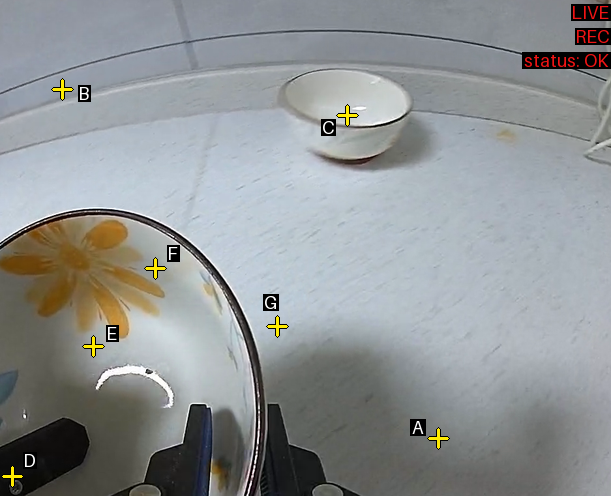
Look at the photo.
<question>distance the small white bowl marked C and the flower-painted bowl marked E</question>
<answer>13 inches</answer>
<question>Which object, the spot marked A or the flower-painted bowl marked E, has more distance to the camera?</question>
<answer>the spot marked A</answer>
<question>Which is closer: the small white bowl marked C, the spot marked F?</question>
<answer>the spot marked F</answer>
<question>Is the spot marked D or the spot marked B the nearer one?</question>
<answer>the spot marked D</answer>
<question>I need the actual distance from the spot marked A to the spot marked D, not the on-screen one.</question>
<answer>8 inches</answer>
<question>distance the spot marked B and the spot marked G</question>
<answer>16 inches</answer>
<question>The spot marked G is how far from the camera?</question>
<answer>9 inches</answer>
